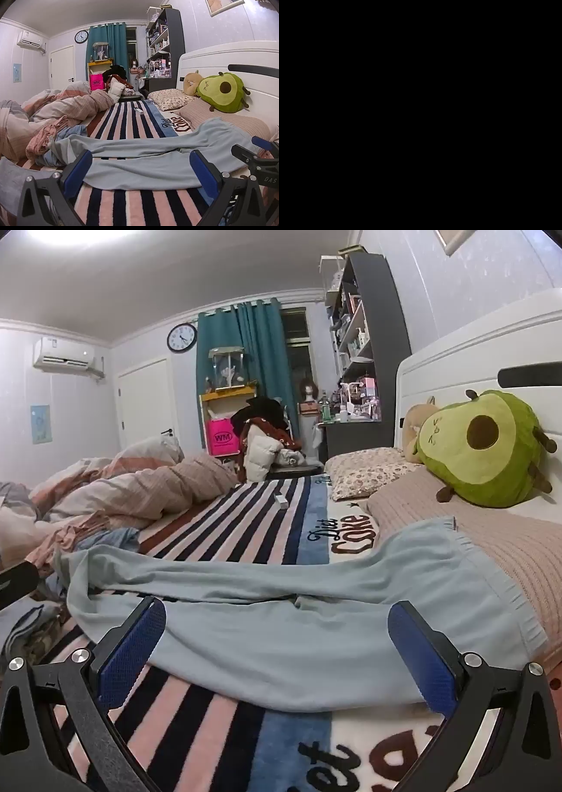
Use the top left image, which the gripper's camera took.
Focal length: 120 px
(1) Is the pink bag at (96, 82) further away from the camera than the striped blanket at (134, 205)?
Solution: Yes.
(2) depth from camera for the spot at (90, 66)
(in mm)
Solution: It's about 2613 mm away.
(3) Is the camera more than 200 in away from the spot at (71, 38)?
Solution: No.
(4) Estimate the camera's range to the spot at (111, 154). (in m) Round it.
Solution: It's about 0.44 m away.
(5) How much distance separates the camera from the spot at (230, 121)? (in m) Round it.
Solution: That's 0.44 m.
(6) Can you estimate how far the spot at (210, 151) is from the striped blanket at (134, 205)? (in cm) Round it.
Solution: roughly 33 cm
